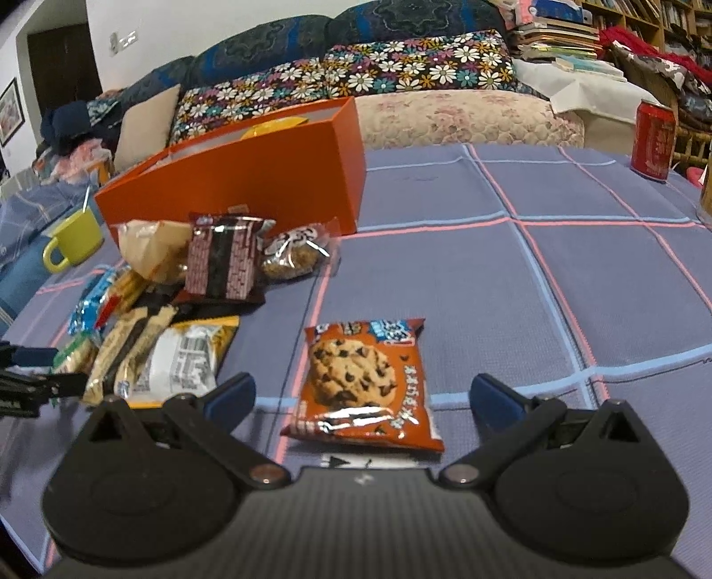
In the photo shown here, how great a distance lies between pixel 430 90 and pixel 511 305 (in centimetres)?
111.6

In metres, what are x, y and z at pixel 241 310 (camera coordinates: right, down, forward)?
(-0.091, 0.010, 0.230)

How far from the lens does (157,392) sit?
15.2 centimetres

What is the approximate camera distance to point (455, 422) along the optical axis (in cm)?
14.2

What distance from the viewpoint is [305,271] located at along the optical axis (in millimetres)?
243

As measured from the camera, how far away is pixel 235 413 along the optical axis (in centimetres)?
11.1

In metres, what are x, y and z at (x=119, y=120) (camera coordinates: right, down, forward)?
(-1.328, -0.938, 1.218)

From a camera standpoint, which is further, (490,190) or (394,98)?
(394,98)

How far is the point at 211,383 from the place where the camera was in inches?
6.47

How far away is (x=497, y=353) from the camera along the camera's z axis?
0.17 m

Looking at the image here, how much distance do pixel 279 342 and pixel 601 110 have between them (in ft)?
3.26

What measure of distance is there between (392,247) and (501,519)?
0.754 ft

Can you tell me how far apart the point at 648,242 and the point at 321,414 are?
30.2 cm

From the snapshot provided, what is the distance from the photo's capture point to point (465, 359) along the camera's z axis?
16.8 centimetres

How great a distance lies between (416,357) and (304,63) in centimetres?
146.8

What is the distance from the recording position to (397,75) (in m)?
1.04

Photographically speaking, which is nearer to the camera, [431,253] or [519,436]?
[519,436]

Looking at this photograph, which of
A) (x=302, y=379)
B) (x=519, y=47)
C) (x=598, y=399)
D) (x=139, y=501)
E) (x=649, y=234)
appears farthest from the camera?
(x=519, y=47)

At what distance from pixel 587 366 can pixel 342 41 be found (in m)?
1.51

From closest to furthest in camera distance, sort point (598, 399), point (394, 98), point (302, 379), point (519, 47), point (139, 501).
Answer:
point (139, 501), point (598, 399), point (302, 379), point (394, 98), point (519, 47)

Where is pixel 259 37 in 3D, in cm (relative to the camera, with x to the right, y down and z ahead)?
(-50.2, -121.3, 114.5)

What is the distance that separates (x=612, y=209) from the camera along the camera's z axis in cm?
26.4
